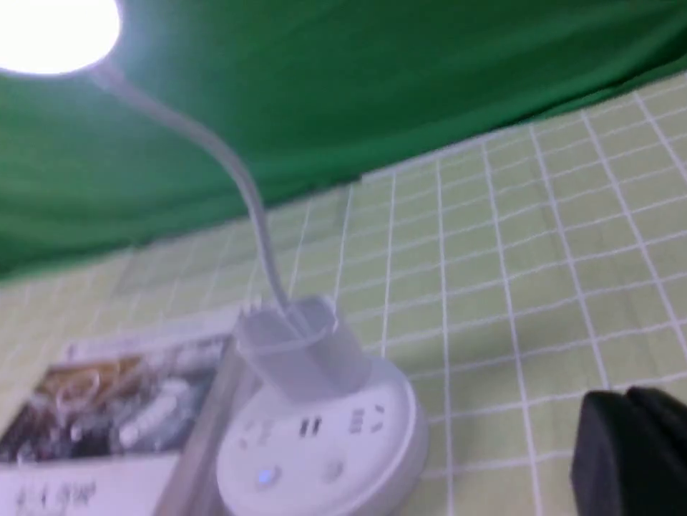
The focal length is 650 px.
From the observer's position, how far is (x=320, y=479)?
0.37 m

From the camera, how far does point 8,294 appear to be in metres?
0.81

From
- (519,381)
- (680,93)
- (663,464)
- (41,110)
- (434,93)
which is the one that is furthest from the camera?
(41,110)

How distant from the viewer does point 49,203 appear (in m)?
0.77

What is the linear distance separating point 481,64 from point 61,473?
1.625 ft

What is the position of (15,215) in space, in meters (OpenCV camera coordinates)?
(-0.381, -0.049, 0.790)

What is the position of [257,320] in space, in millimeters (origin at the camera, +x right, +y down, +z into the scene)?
(-53, 39, 411)

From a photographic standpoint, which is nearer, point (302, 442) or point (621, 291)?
point (302, 442)

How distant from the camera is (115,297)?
710 millimetres

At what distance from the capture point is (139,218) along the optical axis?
2.537 ft

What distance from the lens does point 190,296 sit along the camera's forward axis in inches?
25.64

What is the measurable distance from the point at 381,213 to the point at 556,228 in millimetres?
181

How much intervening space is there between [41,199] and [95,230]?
66mm

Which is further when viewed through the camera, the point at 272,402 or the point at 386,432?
the point at 272,402

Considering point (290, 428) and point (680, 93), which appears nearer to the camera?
point (290, 428)

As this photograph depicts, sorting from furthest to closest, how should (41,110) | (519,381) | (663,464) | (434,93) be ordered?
(41,110) → (434,93) → (519,381) → (663,464)

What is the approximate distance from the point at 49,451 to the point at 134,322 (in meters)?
0.20

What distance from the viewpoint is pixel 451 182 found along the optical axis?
0.62 meters

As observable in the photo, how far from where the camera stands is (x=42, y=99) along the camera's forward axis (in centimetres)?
68.7

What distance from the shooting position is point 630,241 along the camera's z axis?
1.495ft

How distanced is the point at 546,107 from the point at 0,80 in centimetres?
54.5

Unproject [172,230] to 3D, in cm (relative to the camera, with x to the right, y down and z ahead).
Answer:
(-19.7, -3.2, 76.8)
